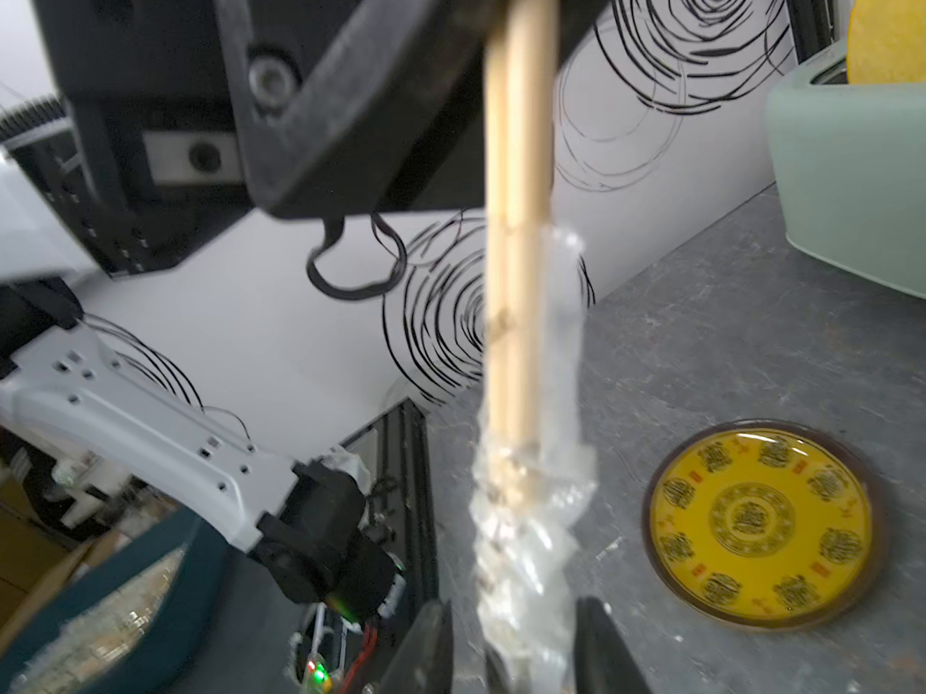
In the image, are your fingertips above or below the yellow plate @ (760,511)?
In the image, the fingertips are below the yellow plate @ (760,511).
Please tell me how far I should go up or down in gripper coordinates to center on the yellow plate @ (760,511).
The gripper should go 6.0 in down.
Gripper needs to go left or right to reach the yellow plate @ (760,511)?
Hmm, right.
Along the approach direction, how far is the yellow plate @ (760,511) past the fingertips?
7.4 in in the pointing direction.
